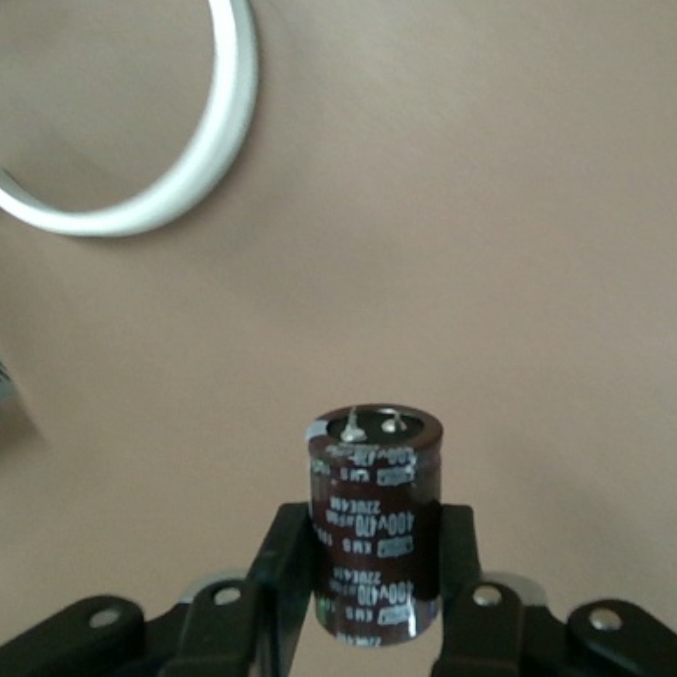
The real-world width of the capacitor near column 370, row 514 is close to 28 millimeters.
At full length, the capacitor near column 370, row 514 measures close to 53 millimeters.
